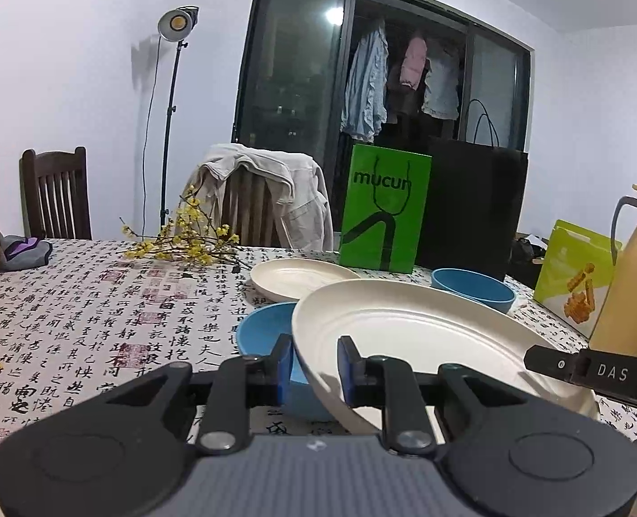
What distance is the spot at pixel (171, 6) from the camera at? Tell me briefly. Answer: Approximately 1497 mm.
In this image, which is closer: the spot at pixel (158, 378) or the spot at pixel (459, 223)? Tell me briefly. Answer: Pretty sure it's the spot at pixel (158, 378).
Give me the range from the camera to the spot at pixel (520, 175). Tell me briefly. Answer: 659 mm or so.
What is the true 3D distance from the spot at pixel (201, 391) to the spot at pixel (158, 378)? Tell me briefly. Answer: Roughly 14 mm.
which one is more distant the spot at pixel (95, 187) or the spot at pixel (143, 148)
Tell me briefly. Answer: Looks like the spot at pixel (143, 148).
How far away from the viewer does the spot at pixel (201, 391) sit? Tell me briefly. Answer: It's about 89 mm away.
The spot at pixel (95, 187) is how far from the spot at pixel (143, 148)? Tell me briefly. Answer: It comes to 481 mm.
Using depth, how far is the spot at pixel (171, 6) from the spot at pixel (459, 223)? Tell me briefly. Answer: Roughly 2082 mm.
